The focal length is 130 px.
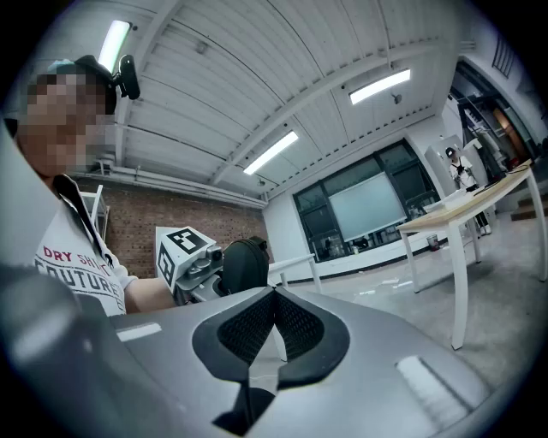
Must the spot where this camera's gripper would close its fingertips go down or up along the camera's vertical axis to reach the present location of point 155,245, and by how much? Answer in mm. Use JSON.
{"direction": "down", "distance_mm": 269}

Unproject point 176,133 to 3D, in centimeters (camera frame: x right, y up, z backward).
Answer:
(-153.8, 138.2, -151.8)

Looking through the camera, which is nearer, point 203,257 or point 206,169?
point 203,257

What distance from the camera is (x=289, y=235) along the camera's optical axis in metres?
3.70

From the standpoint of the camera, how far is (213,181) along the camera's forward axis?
2.66m

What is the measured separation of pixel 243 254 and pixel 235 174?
9.970 ft

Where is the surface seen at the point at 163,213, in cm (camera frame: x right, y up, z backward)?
(-208.8, 15.5, -201.0)

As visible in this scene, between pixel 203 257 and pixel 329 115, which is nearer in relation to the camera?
pixel 203 257

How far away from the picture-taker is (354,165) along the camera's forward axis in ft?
9.36

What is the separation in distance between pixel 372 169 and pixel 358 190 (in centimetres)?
63.4

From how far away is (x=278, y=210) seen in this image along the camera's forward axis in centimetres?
395.1

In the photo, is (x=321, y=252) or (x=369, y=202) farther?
(x=321, y=252)

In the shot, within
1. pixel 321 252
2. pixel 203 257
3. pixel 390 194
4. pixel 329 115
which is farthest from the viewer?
pixel 321 252

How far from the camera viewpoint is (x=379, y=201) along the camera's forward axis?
8.114 feet

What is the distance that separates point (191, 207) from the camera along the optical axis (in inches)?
98.03

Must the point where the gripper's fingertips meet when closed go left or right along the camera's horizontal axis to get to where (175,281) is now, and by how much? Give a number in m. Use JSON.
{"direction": "left", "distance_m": 0.128}

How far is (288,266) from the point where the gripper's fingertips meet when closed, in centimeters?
101.7

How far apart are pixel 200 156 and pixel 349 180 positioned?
3385mm

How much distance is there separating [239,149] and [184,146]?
38.32 inches

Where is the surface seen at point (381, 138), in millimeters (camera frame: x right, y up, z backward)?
(2385, 1870, -2110)

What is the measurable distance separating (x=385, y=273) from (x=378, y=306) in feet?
3.80

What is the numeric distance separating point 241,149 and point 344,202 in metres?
2.62

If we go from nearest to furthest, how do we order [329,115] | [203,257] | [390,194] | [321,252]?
[203,257]
[329,115]
[390,194]
[321,252]

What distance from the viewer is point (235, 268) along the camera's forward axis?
0.481 ft

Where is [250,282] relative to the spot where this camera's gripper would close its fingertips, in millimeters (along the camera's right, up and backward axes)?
(-22, -19, -37)

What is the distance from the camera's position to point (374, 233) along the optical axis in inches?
100.44

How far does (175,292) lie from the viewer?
14.5 centimetres
